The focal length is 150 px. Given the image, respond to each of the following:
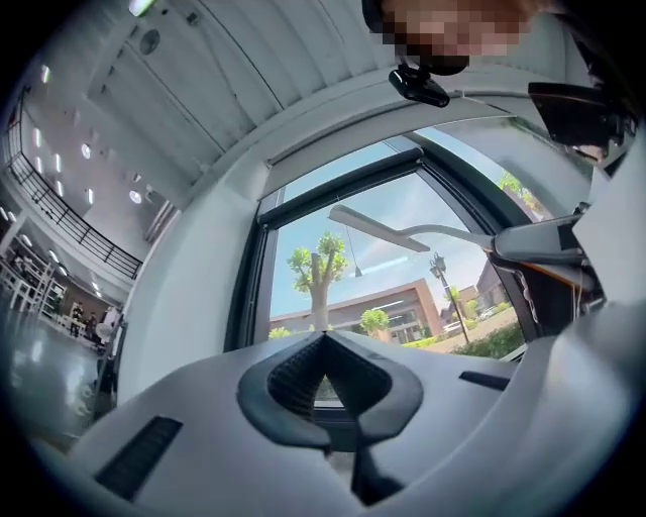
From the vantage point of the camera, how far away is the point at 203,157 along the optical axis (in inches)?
46.17

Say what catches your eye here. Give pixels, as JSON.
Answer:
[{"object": "squeegee", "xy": [378, 226]}, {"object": "glass", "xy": [333, 273]}]

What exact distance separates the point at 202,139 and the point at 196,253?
1.494 m

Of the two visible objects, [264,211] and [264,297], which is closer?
[264,297]

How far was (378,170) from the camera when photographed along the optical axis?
0.569 m

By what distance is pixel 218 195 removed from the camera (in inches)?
23.22

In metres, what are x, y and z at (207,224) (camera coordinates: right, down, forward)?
(-0.452, -0.127, 0.508)

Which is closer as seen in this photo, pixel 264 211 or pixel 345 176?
pixel 345 176

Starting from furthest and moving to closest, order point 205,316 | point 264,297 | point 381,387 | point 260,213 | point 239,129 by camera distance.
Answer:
point 239,129, point 260,213, point 264,297, point 205,316, point 381,387

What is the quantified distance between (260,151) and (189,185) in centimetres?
105.0

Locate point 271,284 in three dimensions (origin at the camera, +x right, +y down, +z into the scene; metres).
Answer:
(-0.227, 0.121, 0.645)

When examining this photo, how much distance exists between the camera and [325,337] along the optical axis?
9.6 cm

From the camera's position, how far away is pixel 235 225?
64.5cm

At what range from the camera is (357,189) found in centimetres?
60.7

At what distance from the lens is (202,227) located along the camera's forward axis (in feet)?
1.587

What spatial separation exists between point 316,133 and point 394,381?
1.406 metres

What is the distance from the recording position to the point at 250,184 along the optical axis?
838mm

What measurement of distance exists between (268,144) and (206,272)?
1151 mm
